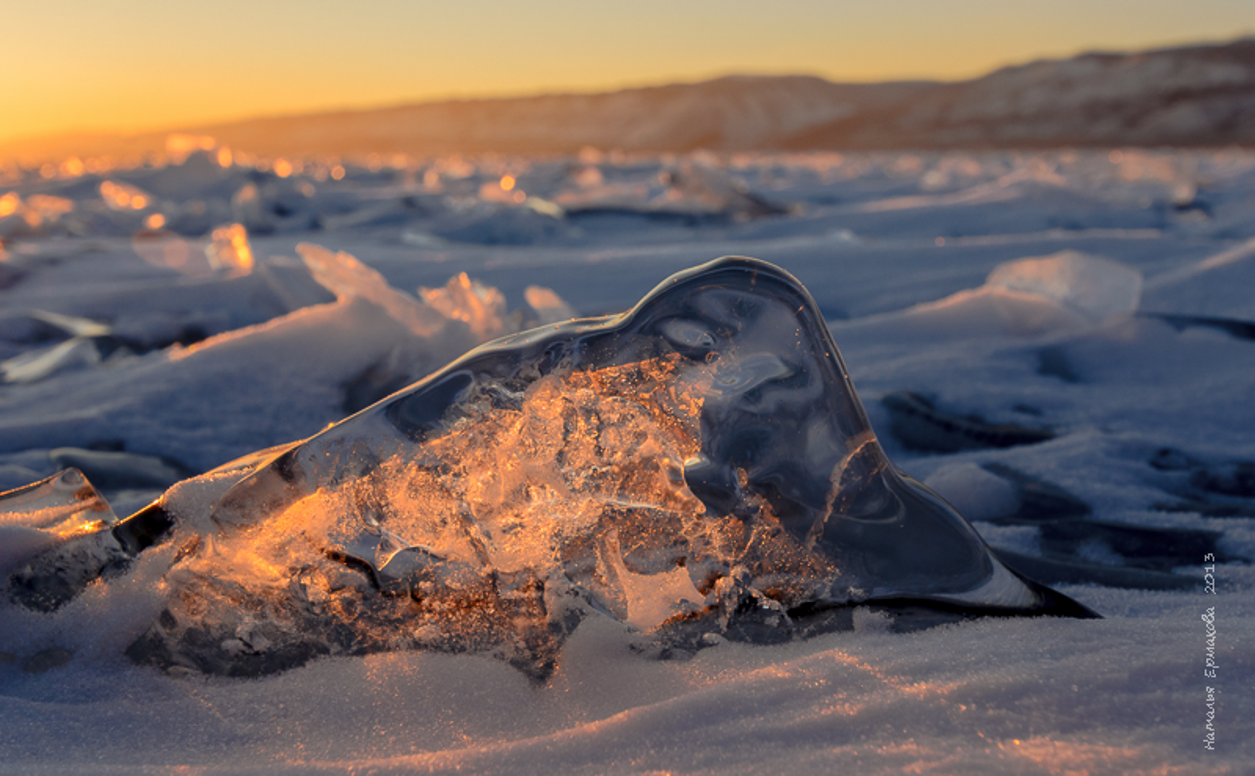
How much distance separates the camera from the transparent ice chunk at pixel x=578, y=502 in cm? ~62.6 cm.
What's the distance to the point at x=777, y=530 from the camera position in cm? ~62.6 cm.
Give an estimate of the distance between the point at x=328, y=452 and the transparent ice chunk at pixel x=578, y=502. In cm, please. ~15.1 cm.
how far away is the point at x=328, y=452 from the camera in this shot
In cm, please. ~62.6 cm.
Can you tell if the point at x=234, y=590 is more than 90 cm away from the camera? No.
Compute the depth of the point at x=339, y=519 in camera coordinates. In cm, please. ~62.9 cm.
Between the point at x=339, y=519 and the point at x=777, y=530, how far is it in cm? ~26.1 cm.
